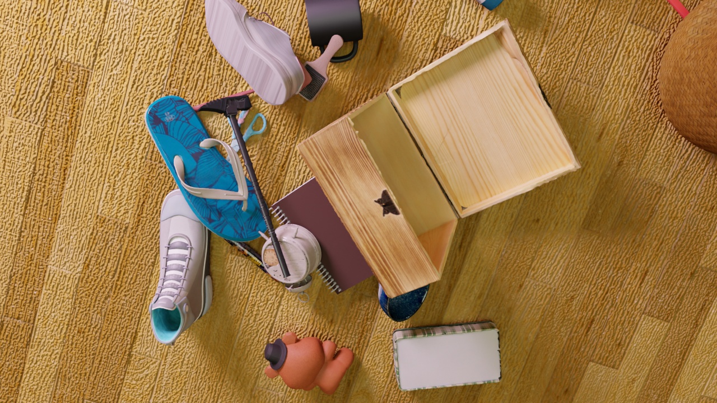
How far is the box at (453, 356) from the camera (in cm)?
99.6
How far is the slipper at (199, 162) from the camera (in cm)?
88.9
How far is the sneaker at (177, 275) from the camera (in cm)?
89.2
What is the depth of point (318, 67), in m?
0.87
